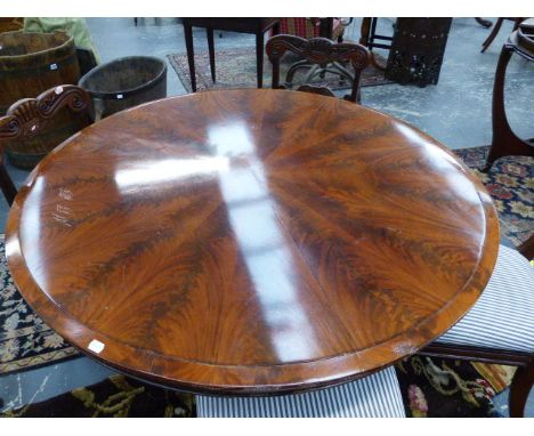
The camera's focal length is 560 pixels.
Prompt: Held next to each other, which is bigger, the circular mahogany table or the striped cushion at pixel (x=315, y=401)?
Response: the circular mahogany table

Prompt: what depth is the striped cushion at pixel (x=315, y=401) at
I need it in m.
Response: ~1.39 meters

Prompt: What is the direct line distance between the circular mahogany table at pixel (x=252, y=240) and the coopered wooden tub at pixel (x=126, y=83)? I need it in m.
Response: ~1.97 meters

